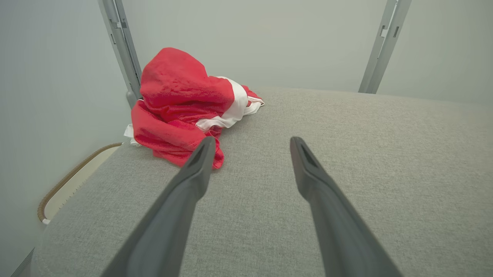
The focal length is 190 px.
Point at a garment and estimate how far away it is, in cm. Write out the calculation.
Position in the image: (181, 104)
Endpoints: (163, 158), (210, 75)
Size in pixels = sqrt((210 - 163)**2 + (158 - 75)**2) = 95 px
Physical size ~ 13.9 cm
Distance from the camera = focal length * physical size / size in pixels = 190 * 13.9 / 95 = 27.8 cm
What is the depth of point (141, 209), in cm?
21.8
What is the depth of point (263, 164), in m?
0.263
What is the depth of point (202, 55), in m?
0.787
